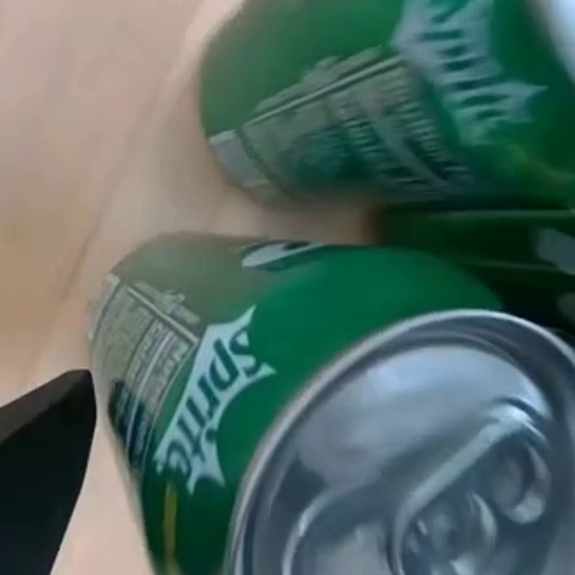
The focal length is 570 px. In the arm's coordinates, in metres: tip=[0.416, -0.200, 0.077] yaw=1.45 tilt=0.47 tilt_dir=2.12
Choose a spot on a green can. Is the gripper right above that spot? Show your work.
Green can: at (381, 411)
Going straight down, the gripper lands at: (287, 403)
Gap right in the image ≈ -0.009 m (as if seen from straight overhead; perspective puts the point's pixel right of the landing spot)
Gap up in the image ≈ 0.009 m
Image right, in the arm's axes = (cos(yaw), sin(yaw)) = (cos(1.45), sin(1.45)) = (0.121, 0.993)
Image up, in the arm's axes = (-sin(yaw), cos(yaw)) = (-0.993, 0.121)
Move = gap right × image right + gap up × image up = -0.009 × (0.121, 0.993) + 0.009 × (-0.993, 0.121) = (-0.010, -0.008) m
New position = tip + move = (0.416, -0.200) + (-0.010, -0.008) = (0.406, -0.208) m
Length of the move = √((-0.010)² + (-0.008)²) = 0.013 m
Lined up (within 0.02 m)? 0.013 < 0.02, so yes
